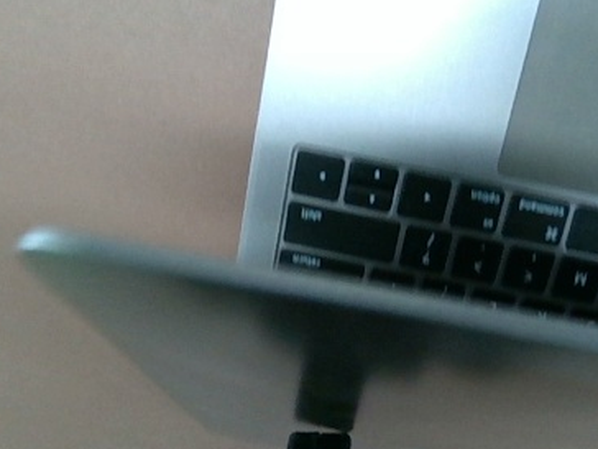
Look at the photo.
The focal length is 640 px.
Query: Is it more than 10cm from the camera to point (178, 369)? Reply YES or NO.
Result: YES.
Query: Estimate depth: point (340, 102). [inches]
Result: 8.5
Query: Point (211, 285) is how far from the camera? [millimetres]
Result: 117
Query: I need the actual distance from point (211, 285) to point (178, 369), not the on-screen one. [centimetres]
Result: 6.9
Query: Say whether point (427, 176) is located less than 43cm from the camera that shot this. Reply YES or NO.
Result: YES.
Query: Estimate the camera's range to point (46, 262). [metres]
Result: 0.120
